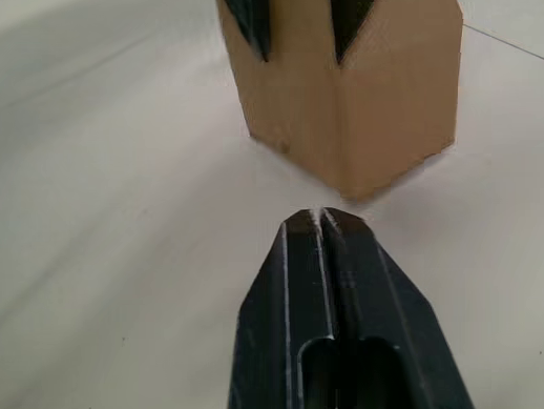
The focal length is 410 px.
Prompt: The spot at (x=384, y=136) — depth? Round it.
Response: about 18 centimeters

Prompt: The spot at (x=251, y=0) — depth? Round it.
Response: about 17 centimeters

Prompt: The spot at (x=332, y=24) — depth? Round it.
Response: about 15 centimeters

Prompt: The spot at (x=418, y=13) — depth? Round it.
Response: about 15 centimeters

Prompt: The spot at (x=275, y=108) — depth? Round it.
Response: about 21 centimeters

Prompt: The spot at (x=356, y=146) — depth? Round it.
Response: about 18 centimeters

